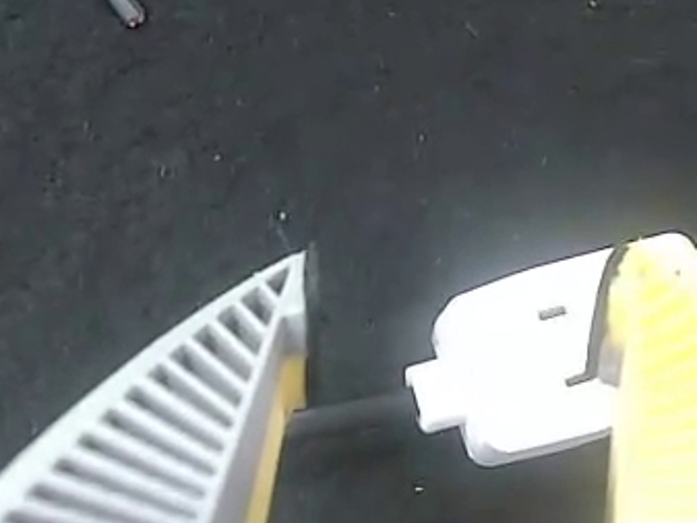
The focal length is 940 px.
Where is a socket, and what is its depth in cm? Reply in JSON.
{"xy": [526, 379], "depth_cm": 15.4}
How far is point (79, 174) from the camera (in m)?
0.180
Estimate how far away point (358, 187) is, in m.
0.186
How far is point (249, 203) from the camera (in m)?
0.182
